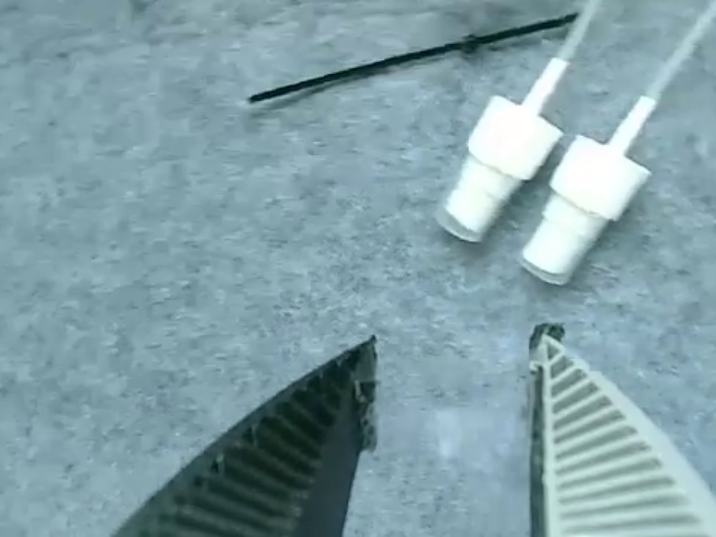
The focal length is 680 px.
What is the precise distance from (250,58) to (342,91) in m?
0.035

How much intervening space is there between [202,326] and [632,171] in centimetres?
15.8

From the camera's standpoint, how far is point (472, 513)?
0.233 metres

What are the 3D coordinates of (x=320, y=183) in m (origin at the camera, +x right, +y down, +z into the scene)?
(-0.013, -0.029, 0.231)

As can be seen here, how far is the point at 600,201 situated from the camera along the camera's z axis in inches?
7.29

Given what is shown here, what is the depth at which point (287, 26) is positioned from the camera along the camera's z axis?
0.742ft

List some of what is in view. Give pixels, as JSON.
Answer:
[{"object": "black cable tie", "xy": [412, 58]}]

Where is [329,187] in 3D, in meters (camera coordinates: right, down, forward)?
(-0.010, -0.027, 0.231)

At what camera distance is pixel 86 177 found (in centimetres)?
26.1

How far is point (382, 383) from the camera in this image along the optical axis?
0.236 meters

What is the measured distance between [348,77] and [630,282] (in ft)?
0.362

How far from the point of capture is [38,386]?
0.933 feet

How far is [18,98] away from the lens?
0.869ft

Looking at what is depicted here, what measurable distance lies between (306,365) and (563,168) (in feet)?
0.371

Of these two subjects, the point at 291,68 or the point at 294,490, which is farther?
the point at 291,68

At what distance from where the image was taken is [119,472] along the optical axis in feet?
0.914

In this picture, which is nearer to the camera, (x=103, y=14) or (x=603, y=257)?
(x=603, y=257)

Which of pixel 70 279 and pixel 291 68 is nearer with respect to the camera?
pixel 291 68
